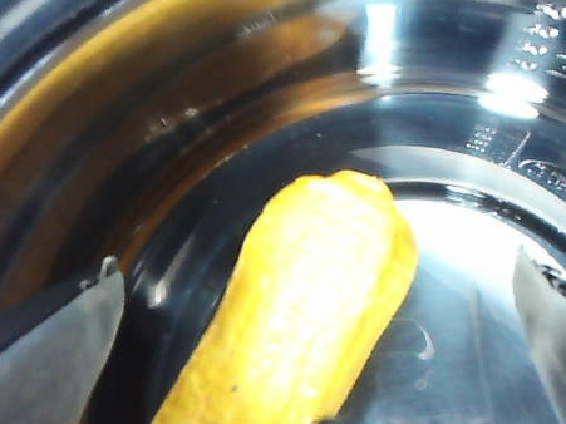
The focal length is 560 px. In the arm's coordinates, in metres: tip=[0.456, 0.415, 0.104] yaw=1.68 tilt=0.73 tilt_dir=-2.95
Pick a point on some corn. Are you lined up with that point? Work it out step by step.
Corn: pixel (295, 330)
Going straight down, the gripper lands at: (322, 274)
Offset right in the image: about -0.006 m
Offset up in the image: about -0.013 m
Image right, in the arm's axes = (cos(yaw), sin(yaw)) = (cos(1.68), sin(1.68)) = (-0.109, 0.994)
Image up, in the arm's axes = (-sin(yaw), cos(yaw)) = (-0.994, -0.109)
Move = offset right * image right + offset up * image up = -0.006 * (-0.109, 0.994) + (-0.013) * (-0.994, -0.109) = (0.014, -0.005) m
New position = tip + move = (0.456, 0.415) + (0.014, -0.005) = (0.470, 0.410) m
Length of the move = sqrt(0.014^2 + (-0.005)^2) = 0.015 m
Lined up (within 0.02 m)? 0.015 < 0.02, so yes
